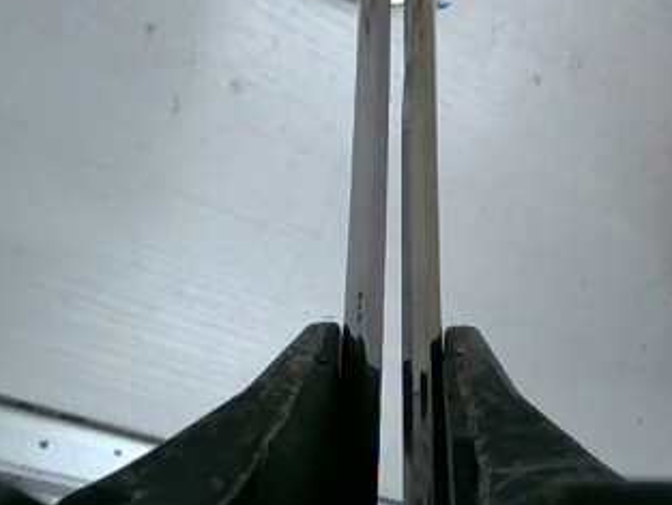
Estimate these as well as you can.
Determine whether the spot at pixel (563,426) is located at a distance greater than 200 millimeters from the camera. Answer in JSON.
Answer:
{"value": true}
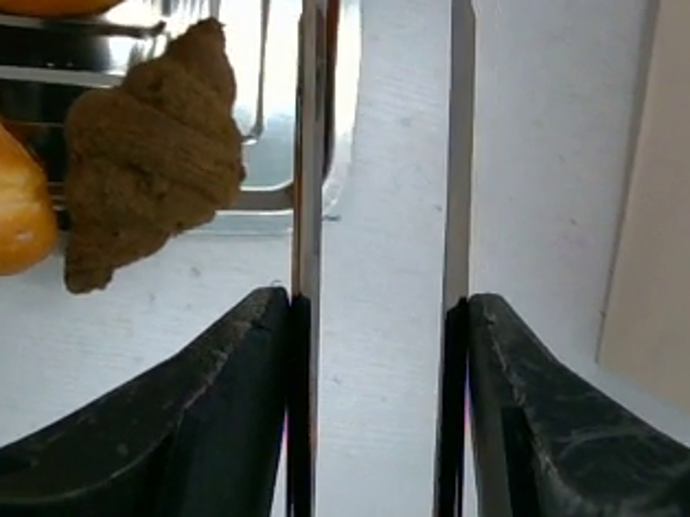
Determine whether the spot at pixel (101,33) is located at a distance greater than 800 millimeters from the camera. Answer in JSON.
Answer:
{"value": false}
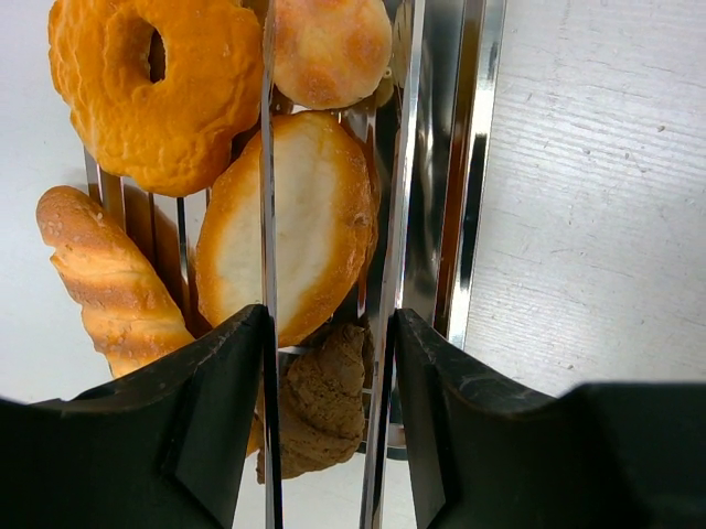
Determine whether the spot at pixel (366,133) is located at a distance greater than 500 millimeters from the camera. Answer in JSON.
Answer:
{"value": false}
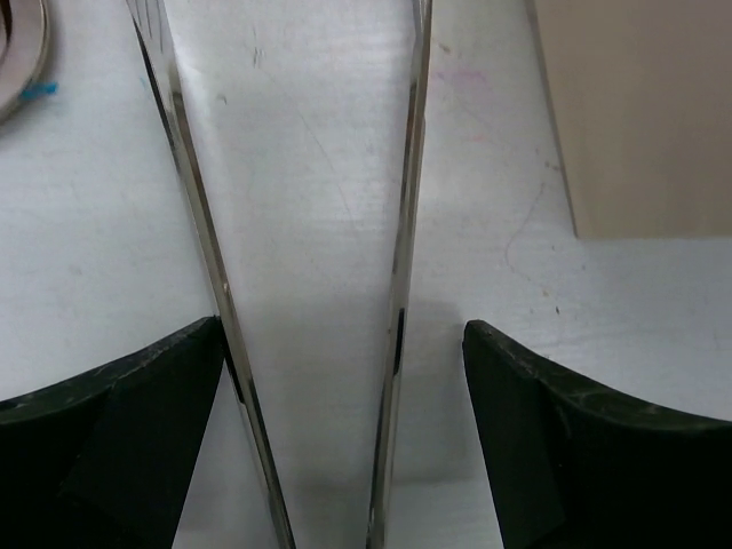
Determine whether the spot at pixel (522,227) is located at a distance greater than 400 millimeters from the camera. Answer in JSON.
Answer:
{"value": false}
